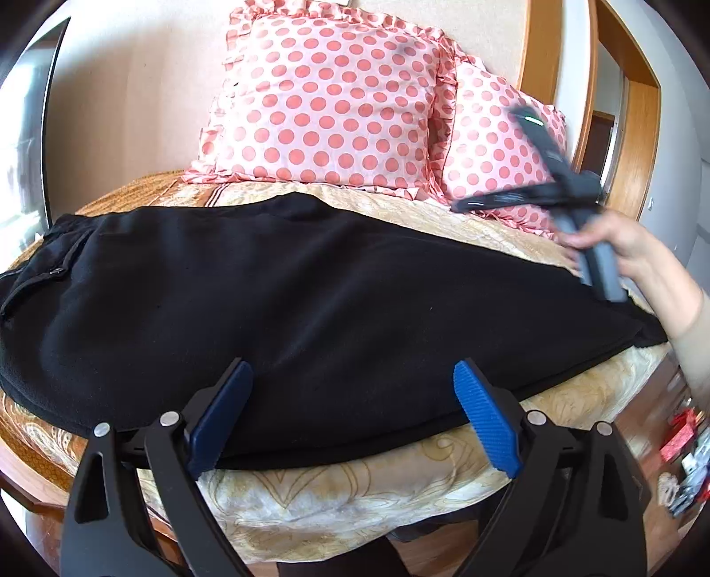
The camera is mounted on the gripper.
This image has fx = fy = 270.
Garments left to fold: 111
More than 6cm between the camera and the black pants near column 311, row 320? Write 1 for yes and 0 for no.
1
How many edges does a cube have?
A cube has 12 edges.
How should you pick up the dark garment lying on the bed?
Pinch a fold of the fabric gently and lift it slowly so it doesn't snag or drag the bedspread.
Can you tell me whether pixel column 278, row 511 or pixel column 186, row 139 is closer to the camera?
Pixel column 278, row 511.
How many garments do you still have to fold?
I still have 111 garments to fold.
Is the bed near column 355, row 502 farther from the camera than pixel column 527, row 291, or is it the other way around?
The more distant is pixel column 527, row 291.
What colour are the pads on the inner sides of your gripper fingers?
The pads on my gripper fingers are blue.
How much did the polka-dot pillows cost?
Can't tell from the photo.
